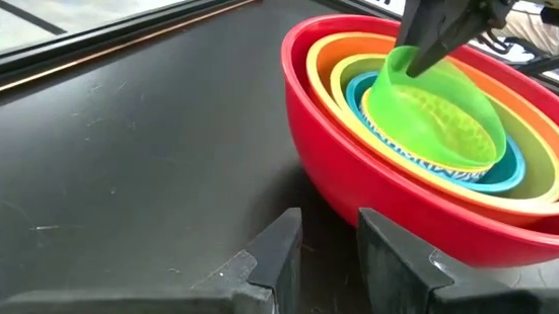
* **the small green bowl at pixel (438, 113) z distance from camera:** 281 mm
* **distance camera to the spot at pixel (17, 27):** 1893 mm
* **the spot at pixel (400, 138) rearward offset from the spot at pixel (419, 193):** 83 mm
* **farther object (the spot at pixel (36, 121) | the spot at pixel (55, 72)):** the spot at pixel (55, 72)
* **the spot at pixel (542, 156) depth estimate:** 238 mm
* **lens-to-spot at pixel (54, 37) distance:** 332 mm
